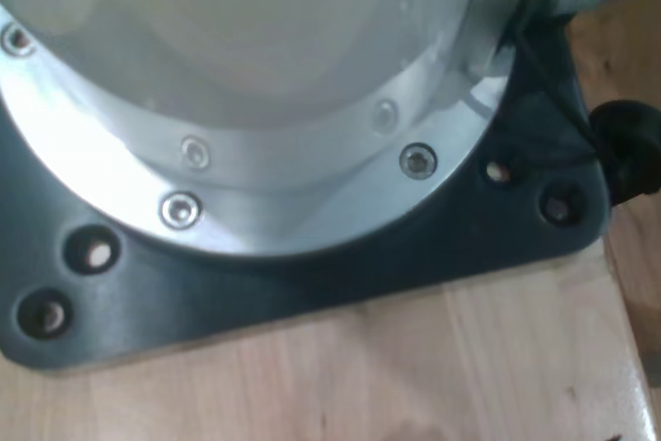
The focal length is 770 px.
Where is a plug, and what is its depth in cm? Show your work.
Location: (642, 140)
Endpoints: (628, 101), (654, 191)
Apparent size = √((654 - 628)² + (191 - 101)²) = 94 px
Physical size ≈ 2.4 cm
Distance = focal length · physical size / apparent size = 770 · 2.4 / 94 = 19.7 cm
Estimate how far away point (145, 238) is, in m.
0.167
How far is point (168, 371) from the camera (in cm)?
18.1
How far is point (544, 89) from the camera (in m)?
0.183
